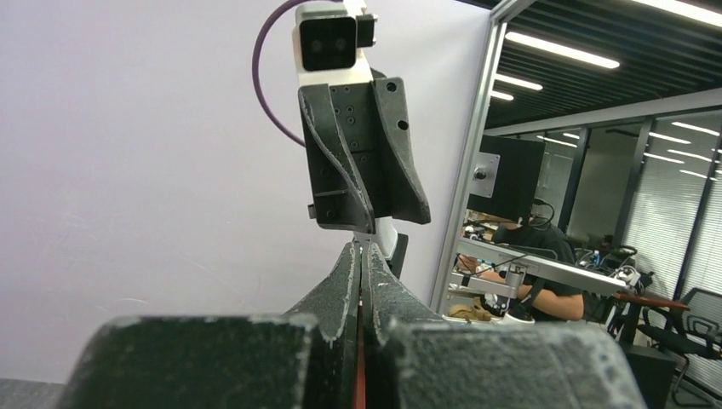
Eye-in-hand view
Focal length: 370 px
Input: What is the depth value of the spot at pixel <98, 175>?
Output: 0.743 m.
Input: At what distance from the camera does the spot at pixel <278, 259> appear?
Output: 0.809 m.
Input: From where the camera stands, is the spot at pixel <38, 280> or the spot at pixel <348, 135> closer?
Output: The spot at pixel <348, 135>.
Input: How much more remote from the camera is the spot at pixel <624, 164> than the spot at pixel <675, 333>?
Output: 1.180 m.
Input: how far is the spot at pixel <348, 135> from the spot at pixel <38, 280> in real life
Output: 0.843 m.
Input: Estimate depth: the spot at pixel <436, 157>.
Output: 0.830 m.
